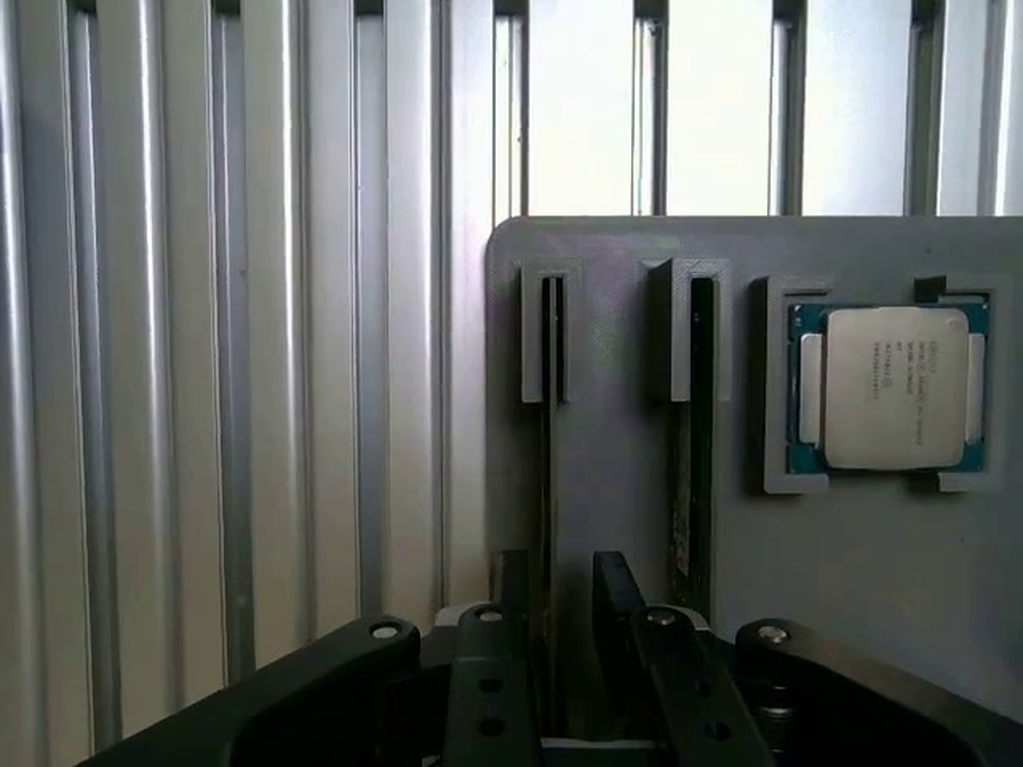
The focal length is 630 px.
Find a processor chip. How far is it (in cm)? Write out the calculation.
Position in the image: (897, 360)
Endpoints: (895, 307), (895, 468)
Apparent size = 468 - 307 = 161 px
Actual size ~ 4.2 cm
Depth = focal length * actual size / apparent size = 630 * 4.2 / 161 = 16.4 cm
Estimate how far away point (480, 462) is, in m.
0.183
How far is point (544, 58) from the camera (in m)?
0.179
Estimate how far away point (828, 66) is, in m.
0.179
